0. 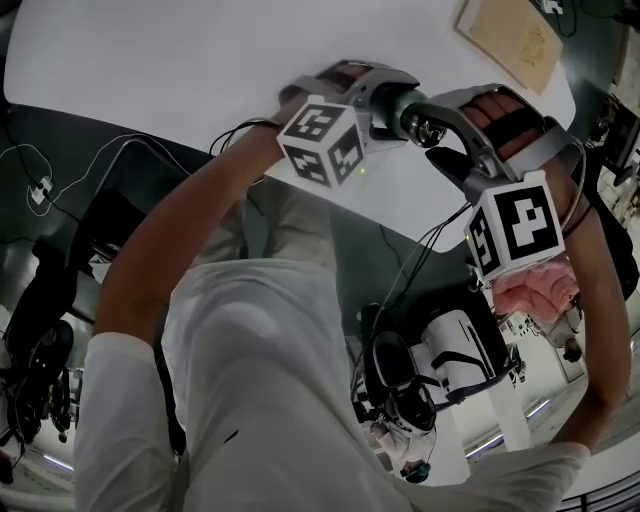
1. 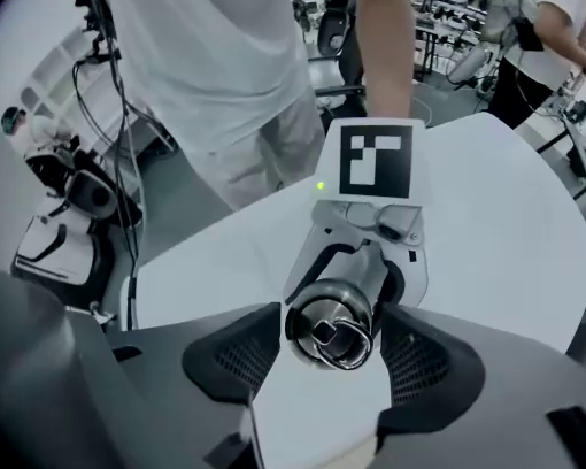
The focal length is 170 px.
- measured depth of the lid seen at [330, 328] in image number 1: 8.9cm
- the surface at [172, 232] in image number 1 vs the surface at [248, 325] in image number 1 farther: the surface at [172, 232] in image number 1
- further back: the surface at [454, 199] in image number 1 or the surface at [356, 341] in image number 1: the surface at [454, 199] in image number 1
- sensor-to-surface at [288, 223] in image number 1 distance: 27.4cm
